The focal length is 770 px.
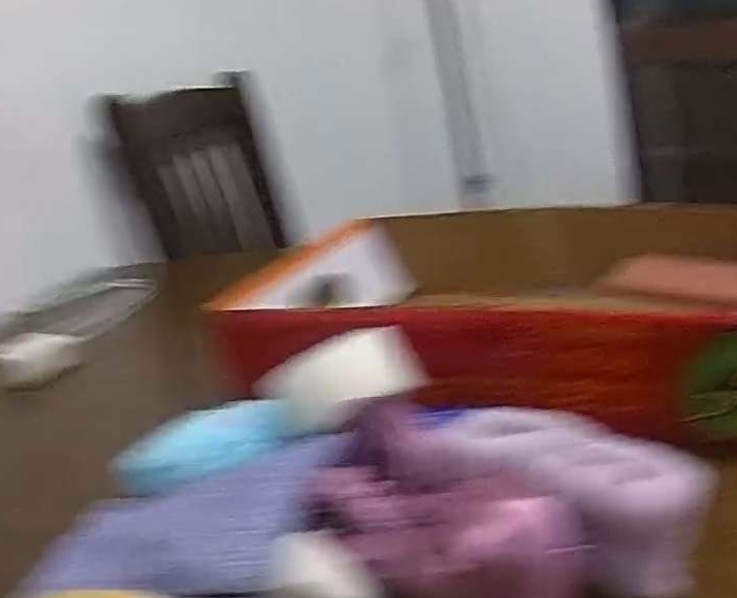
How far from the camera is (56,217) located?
3.167 feet

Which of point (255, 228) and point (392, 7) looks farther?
point (392, 7)

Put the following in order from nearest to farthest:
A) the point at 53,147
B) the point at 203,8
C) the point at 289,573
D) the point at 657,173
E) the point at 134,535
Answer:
1. the point at 289,573
2. the point at 134,535
3. the point at 53,147
4. the point at 203,8
5. the point at 657,173

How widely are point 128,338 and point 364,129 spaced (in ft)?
4.438

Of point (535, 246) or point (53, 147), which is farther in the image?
point (53, 147)

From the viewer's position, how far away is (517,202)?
2.080 m

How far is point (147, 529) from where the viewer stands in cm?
29.0

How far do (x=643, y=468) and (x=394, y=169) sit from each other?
1.875m

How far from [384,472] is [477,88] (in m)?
1.855

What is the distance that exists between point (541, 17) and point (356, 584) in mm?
1893

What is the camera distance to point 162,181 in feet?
3.481

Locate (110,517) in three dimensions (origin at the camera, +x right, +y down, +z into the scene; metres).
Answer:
(-0.124, 0.104, 0.344)

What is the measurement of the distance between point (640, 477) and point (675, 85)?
4.232ft

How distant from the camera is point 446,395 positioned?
392 mm

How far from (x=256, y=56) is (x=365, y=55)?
56.7cm

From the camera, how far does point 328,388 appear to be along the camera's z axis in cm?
32.9

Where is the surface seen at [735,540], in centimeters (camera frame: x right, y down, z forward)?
(15.3, 9.0, 27.8)

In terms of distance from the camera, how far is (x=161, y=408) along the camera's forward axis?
49.8 centimetres

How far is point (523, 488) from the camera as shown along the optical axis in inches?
9.86

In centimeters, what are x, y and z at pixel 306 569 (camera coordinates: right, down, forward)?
(-2.1, 9.4, 25.6)

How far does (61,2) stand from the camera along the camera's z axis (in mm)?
977

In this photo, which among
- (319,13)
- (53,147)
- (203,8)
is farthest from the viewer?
(319,13)
